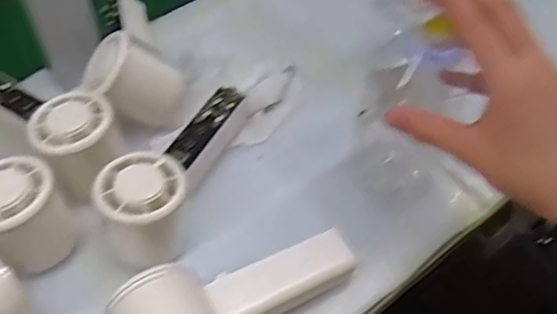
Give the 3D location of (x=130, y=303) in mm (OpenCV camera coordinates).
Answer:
(-85, 84, 338)

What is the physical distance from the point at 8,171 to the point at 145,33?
185 mm

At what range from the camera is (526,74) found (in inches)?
12.55

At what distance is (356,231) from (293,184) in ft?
0.191

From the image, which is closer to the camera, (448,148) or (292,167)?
(448,148)

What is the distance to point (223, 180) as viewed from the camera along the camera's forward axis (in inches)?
17.54

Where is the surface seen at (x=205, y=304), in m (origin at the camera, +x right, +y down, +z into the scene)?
(-0.042, 0.086, 0.343)

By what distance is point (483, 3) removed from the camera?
0.324 meters

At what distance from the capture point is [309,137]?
46.0 centimetres

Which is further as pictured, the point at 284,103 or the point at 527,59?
the point at 284,103

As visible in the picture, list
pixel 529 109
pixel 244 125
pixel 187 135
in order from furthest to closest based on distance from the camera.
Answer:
pixel 244 125
pixel 187 135
pixel 529 109

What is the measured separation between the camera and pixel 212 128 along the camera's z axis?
432 millimetres

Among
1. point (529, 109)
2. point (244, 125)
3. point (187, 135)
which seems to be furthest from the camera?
point (244, 125)

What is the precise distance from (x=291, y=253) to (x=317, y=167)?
0.312ft

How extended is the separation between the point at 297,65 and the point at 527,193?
24.1 centimetres

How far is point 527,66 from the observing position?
0.318 m

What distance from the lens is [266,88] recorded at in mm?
490

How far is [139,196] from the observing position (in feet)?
1.193

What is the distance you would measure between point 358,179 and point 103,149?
18.5 cm

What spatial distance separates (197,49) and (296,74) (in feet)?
0.298

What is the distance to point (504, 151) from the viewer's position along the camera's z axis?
325 millimetres

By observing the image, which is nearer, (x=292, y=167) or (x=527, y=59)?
(x=527, y=59)

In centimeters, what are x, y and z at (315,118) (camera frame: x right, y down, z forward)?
(2.9, -3.1, 47.2)
